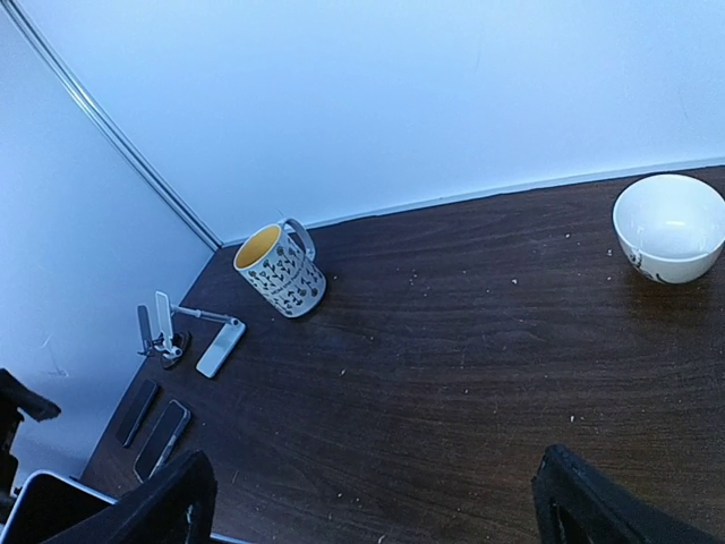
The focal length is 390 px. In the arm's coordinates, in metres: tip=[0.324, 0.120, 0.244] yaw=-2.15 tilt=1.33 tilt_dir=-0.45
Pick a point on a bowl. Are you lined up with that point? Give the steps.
Bowl: pixel (668, 215)
Going straight down, the gripper lands: below the image
Offset right in the image ≈ 0.243 m
Offset up in the image ≈ 0.234 m
Image right, in the arm's axes = (cos(yaw), sin(yaw)) = (cos(-2.15), sin(-2.15)) = (-0.547, -0.837)
Image up, in the arm's axes = (-sin(yaw), cos(yaw)) = (0.837, -0.547)
Move = offset right · image right + offset up · image up = 0.243 · (-0.547, -0.837) + 0.234 · (0.837, -0.547) = (0.063, -0.331) m
New position = tip + move = (0.324, 0.120) + (0.063, -0.331) = (0.387, -0.211) m
Distance to move = √(0.063² + (-0.331)²) = 0.337 m
Lined up (within 0.02 m)? 0.337 ≥ 0.02, so no
